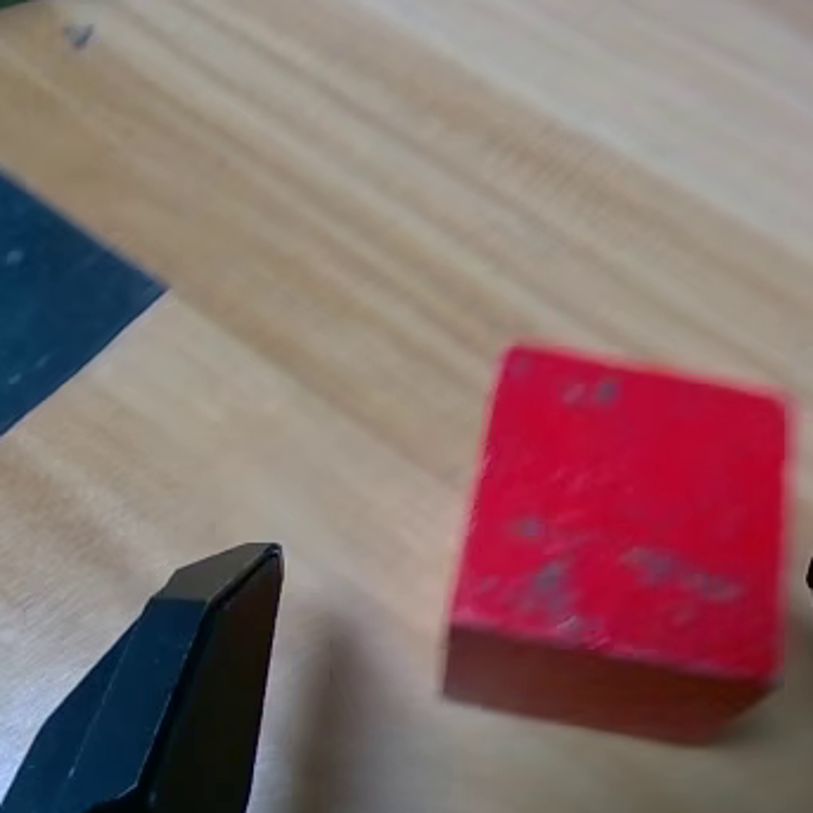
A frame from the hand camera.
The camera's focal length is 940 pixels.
Input: the red block how wide
Output: 0.037m
Input: Camera distance of the red block?
Output: 0.107m
